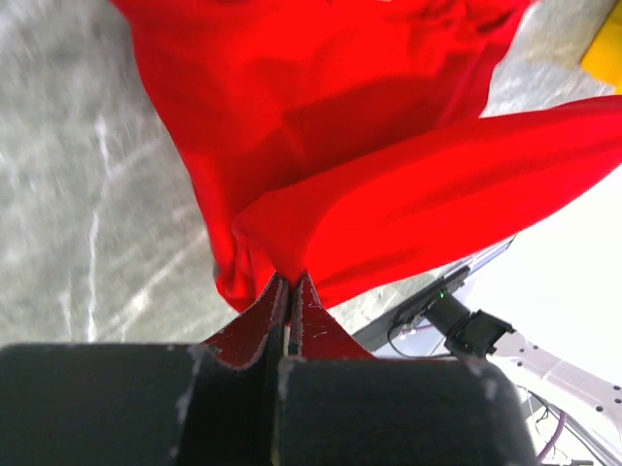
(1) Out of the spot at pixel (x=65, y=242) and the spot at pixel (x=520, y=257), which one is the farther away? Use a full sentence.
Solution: Of the spot at pixel (x=65, y=242) and the spot at pixel (x=520, y=257), the more remote from the camera is the spot at pixel (x=520, y=257).
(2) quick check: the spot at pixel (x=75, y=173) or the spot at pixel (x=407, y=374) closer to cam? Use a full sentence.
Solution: Of the spot at pixel (x=75, y=173) and the spot at pixel (x=407, y=374), the lower depth value goes to the spot at pixel (x=407, y=374).
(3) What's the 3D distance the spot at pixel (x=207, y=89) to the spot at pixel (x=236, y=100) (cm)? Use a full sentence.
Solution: The vector from the spot at pixel (x=207, y=89) to the spot at pixel (x=236, y=100) has a length of 1.5 cm.
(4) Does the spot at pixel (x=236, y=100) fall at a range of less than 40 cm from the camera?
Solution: Yes.
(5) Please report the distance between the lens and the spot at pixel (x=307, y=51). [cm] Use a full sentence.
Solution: The estimated depth of the spot at pixel (x=307, y=51) from the camera is 18.7 cm.
